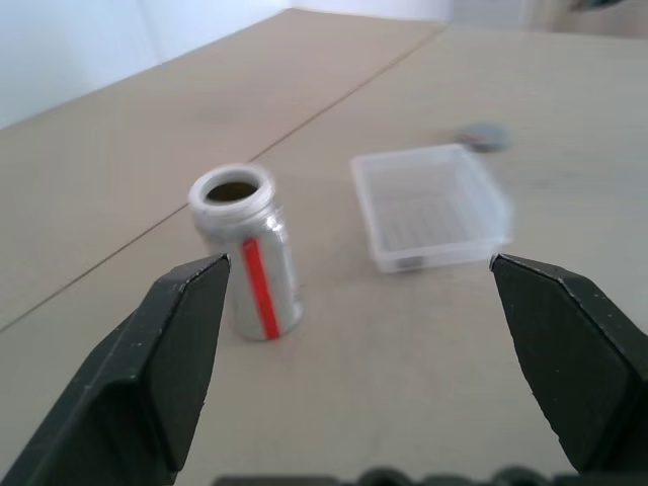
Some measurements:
Distance from camera to the spot at pixel (134,345): does it exceed 100 millimeters?
No
Depth to the spot at pixel (203,357), please. Give it in millimetres.
Along the camera's viewing axis, the spot at pixel (203,357) is 81 millimeters out.
Work out whether the spot at pixel (585,299) or the spot at pixel (30,290) is the more distant one.
Looking at the spot at pixel (585,299) and the spot at pixel (30,290), the one further back is the spot at pixel (30,290).
Find out if the spot at pixel (264,151) is farther than 240 millimeters from the camera
Yes
